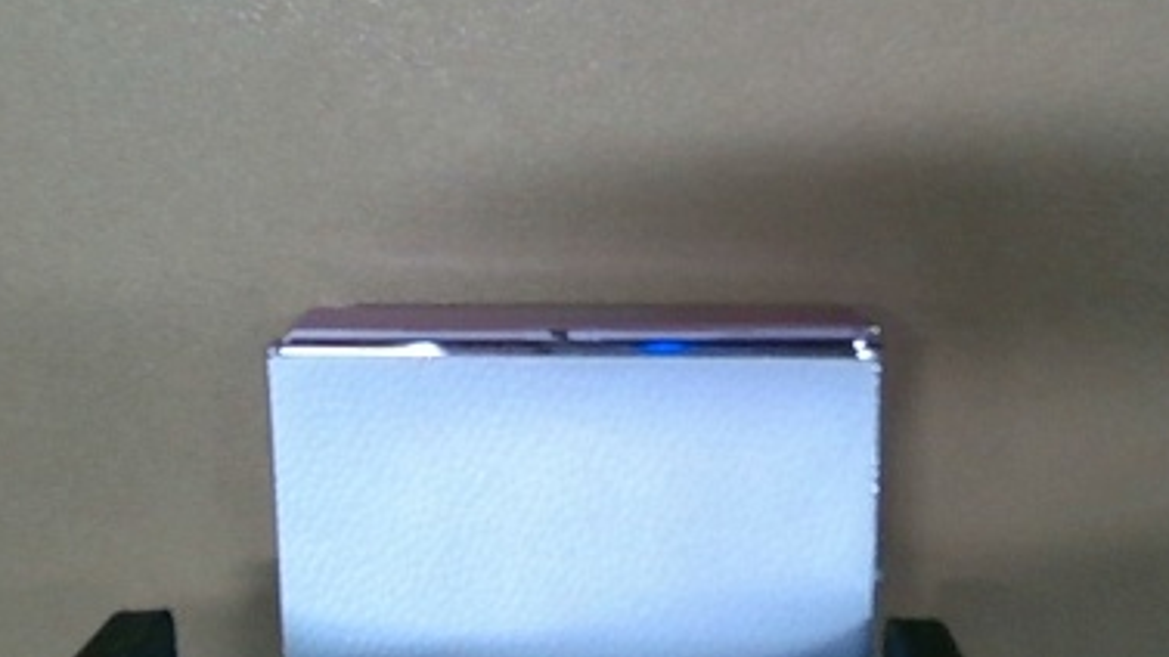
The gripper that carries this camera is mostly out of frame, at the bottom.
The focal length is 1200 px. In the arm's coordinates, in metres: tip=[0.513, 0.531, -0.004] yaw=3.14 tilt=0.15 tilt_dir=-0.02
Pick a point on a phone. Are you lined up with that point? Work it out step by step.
Phone: pixel (578, 627)
Spot straight below the gripper: (542, 648)
Error right in the image: about 0.008 m
Error up in the image: about 0.012 m
Image right, in the arm's axes = (cos(yaw), sin(yaw)) = (cos(3.14), sin(3.14)) = (-1.000, 0.002)
Image up, in the arm's axes = (-sin(yaw), cos(yaw)) = (-0.002, -1.000)
Move = error right * image right + error up * image up = 0.008 * (-1.000, 0.002) + 0.012 * (-0.002, -1.000) = (-0.008, -0.012) m
New position = tip + move = (0.513, 0.531) + (-0.008, -0.012) = (0.505, 0.519) m
Length of the move = sqrt((-0.008)^2 + (-0.012)^2) = 0.014 m
Lined up (within 0.02 m)? 0.014 < 0.02, so yes
